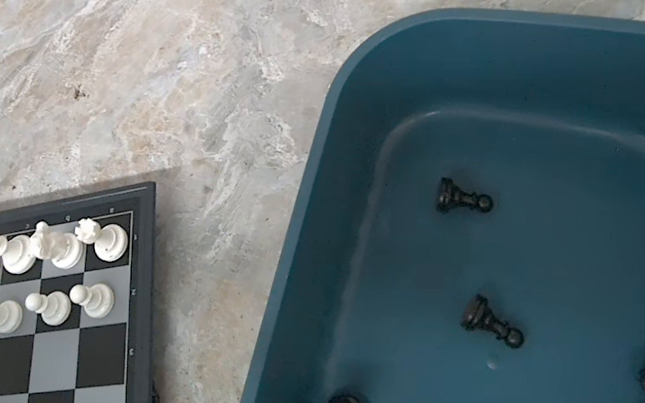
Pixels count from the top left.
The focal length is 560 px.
The distance between the lens and point (x=268, y=349) is 22 centimetres.
Measured from the camera, point (x=481, y=158) is 29 centimetres away.
The image puts point (x=137, y=15) at a depth of 37 centimetres.
The depth at point (x=498, y=98) is 28 centimetres.
Point (x=499, y=93) sits 28 centimetres from the camera.
The segment joining point (x=362, y=385) and point (x=137, y=15) has a length of 26 centimetres.
Seen from the camera, point (x=362, y=385) lies at a depth of 27 centimetres.
